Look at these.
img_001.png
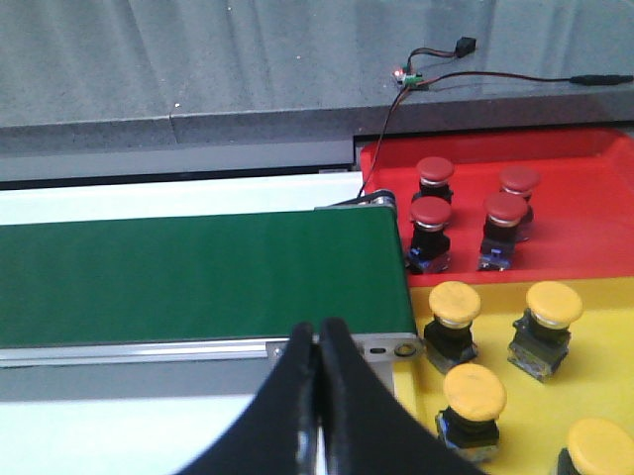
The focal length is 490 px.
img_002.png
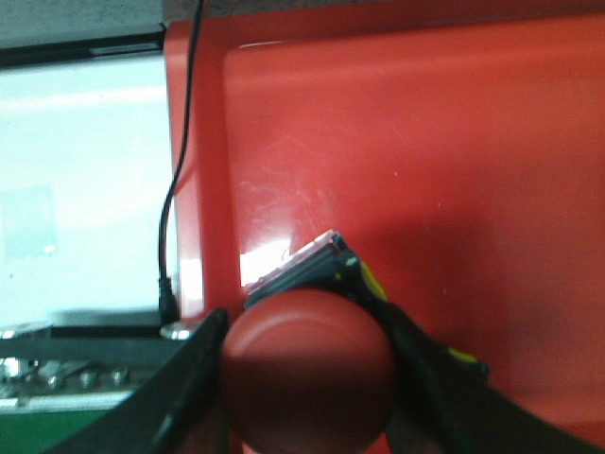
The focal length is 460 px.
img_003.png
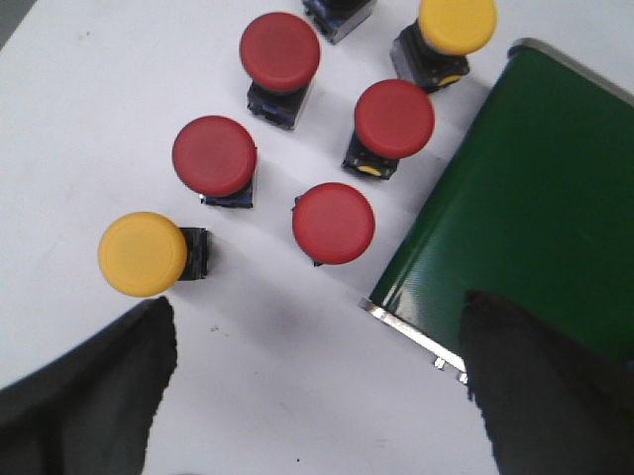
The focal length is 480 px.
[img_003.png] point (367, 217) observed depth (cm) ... 22.2
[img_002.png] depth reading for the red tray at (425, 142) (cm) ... 25.5
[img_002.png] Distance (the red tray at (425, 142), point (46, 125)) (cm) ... 21.5
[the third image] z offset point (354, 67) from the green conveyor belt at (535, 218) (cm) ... 7.1
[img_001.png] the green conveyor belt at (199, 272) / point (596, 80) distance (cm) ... 50.3
